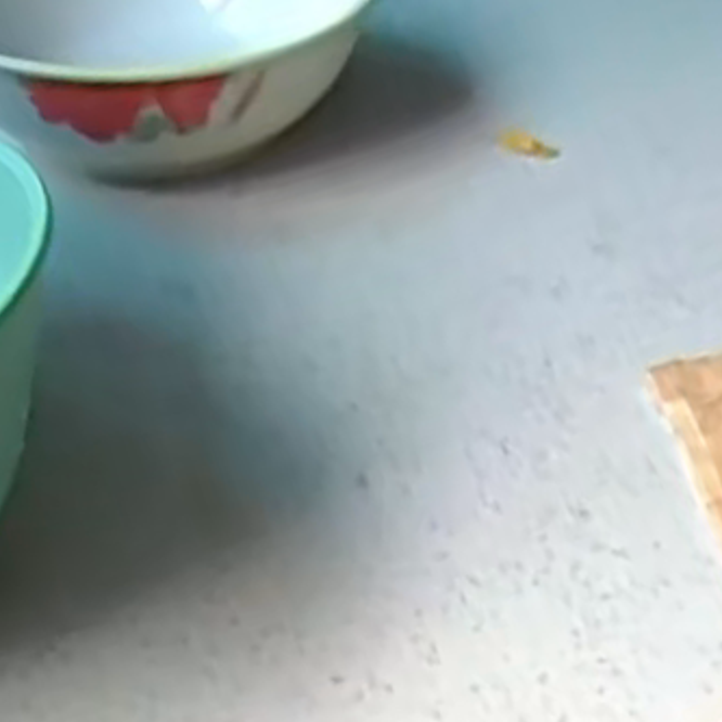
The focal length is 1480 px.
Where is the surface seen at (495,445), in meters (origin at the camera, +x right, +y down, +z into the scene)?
(0.036, 0.023, 0.395)

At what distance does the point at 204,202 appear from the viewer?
50.3 cm

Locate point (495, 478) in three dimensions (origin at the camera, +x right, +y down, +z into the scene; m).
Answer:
(0.035, 0.031, 0.385)

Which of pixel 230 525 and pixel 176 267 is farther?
pixel 176 267

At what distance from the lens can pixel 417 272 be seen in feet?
1.53

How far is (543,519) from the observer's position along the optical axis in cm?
37.0

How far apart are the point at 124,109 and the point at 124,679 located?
0.20 metres

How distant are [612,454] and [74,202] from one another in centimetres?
20.7

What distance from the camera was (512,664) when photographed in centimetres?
33.1

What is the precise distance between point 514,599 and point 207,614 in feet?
0.24

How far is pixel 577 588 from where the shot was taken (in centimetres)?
35.1

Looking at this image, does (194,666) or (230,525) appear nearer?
(194,666)

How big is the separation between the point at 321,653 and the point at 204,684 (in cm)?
2.8

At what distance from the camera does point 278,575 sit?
0.36 metres

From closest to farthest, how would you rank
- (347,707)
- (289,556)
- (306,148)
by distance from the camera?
(347,707)
(289,556)
(306,148)

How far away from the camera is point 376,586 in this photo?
352 mm

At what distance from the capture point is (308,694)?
0.33 metres

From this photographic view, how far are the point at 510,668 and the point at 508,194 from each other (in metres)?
0.22

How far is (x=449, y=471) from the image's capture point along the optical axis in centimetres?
38.5

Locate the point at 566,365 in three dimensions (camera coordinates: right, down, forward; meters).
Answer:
(0.059, 0.001, 0.424)

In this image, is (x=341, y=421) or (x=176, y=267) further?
(x=176, y=267)

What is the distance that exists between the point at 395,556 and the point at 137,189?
0.657 feet

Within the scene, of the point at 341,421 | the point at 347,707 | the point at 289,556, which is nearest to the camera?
the point at 347,707
